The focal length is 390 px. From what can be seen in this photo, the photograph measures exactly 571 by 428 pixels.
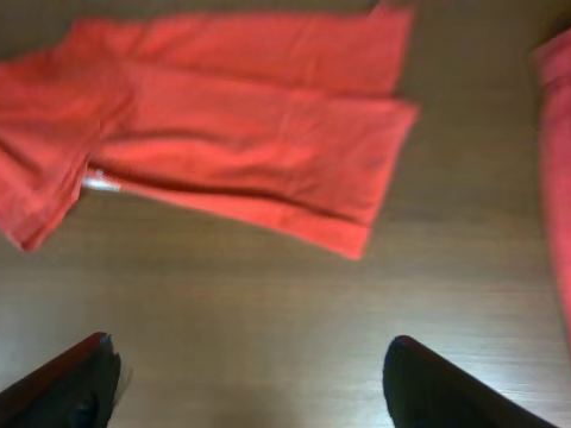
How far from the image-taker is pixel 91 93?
416 mm

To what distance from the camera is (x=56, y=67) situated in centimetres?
41.8

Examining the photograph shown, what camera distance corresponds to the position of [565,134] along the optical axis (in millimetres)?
442

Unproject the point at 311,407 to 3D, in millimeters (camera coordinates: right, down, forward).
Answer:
(27, 209, 421)

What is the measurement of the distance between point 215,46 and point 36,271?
1.068ft

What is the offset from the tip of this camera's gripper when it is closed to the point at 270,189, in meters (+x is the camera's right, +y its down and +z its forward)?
(-0.008, -0.061, 0.328)

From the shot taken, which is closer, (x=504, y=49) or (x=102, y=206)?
(x=102, y=206)

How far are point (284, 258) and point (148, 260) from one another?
0.152 m

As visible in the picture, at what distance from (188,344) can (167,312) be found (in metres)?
0.042

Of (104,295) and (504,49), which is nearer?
(104,295)

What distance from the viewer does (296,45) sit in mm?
435

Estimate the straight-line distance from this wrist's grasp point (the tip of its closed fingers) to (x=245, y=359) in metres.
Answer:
0.349

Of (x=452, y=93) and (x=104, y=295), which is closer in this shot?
(x=104, y=295)

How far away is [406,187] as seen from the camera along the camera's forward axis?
17.18 inches

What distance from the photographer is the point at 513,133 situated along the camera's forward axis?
44.6cm

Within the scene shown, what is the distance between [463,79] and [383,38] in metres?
0.099

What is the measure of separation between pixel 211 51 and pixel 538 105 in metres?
0.367

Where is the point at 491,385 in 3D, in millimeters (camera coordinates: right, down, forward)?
(220, 184, 433)

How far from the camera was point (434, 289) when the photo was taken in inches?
17.07

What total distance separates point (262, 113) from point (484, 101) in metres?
0.246

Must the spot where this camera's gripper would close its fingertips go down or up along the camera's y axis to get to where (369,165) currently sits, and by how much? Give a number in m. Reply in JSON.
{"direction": "up", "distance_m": 0.087}

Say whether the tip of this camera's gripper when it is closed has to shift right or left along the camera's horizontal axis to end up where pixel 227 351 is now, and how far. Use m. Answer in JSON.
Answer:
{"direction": "left", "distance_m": 0.054}

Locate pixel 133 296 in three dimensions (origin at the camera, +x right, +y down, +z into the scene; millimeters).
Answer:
(-168, 92, 414)

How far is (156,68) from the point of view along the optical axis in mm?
424

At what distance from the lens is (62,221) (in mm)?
412
